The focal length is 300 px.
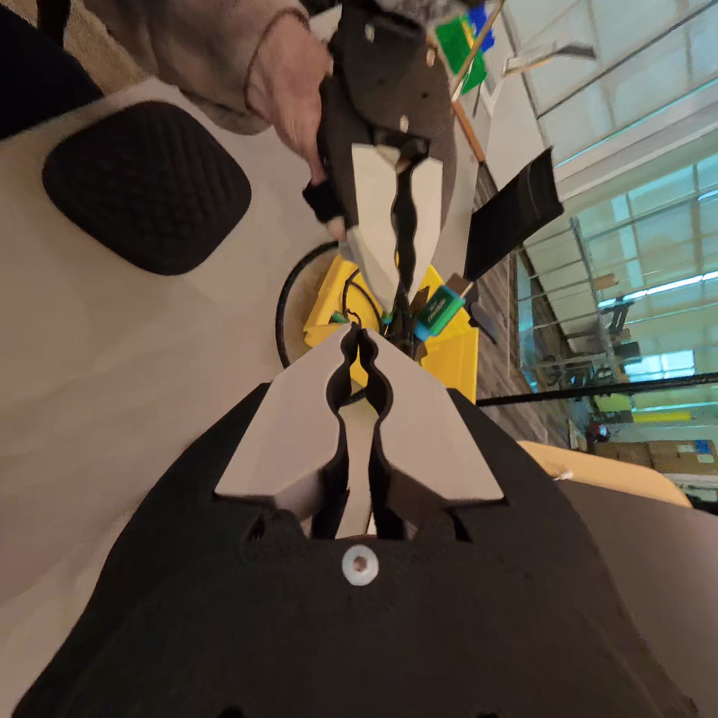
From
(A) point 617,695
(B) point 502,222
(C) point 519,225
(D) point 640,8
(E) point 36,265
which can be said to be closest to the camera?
(A) point 617,695

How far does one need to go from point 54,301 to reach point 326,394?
263mm

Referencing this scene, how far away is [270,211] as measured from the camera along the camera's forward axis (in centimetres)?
39.9

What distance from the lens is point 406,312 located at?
0.186 meters

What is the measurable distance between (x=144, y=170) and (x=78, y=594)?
0.341 m

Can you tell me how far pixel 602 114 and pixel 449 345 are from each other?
5.250 m

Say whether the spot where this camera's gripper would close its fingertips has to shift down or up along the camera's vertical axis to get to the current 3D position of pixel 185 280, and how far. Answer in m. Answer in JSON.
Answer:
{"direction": "up", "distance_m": 0.063}

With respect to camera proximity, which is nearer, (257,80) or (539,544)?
(539,544)

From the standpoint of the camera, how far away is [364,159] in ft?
0.539

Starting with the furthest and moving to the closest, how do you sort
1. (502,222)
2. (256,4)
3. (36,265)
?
(502,222), (36,265), (256,4)

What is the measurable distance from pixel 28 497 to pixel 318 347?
9.39 inches

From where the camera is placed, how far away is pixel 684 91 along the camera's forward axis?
3.447 meters

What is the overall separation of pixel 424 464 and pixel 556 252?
587.1 cm

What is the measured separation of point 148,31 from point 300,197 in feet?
0.815

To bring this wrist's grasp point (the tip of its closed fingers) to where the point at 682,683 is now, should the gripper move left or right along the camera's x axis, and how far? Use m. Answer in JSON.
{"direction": "right", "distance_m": 0.301}

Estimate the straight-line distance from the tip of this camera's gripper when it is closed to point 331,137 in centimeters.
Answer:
10.0

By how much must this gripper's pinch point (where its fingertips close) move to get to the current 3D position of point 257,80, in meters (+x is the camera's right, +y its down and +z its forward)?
(-0.069, -0.174, 0.051)

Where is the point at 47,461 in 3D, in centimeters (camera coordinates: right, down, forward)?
(-21.4, 7.0, 20.7)

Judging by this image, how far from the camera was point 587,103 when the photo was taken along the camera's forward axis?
3.727 metres

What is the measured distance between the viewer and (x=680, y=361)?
15.183ft

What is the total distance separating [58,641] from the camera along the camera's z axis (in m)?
0.194

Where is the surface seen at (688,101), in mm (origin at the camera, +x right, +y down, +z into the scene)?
(3772, -2954, 3451)

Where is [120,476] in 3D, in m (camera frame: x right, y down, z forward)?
(-0.185, 0.091, 0.234)

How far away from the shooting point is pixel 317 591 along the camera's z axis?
47mm

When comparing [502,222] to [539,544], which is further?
[502,222]

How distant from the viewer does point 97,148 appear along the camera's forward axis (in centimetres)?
25.3

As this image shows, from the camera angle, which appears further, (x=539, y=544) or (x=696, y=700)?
(x=696, y=700)
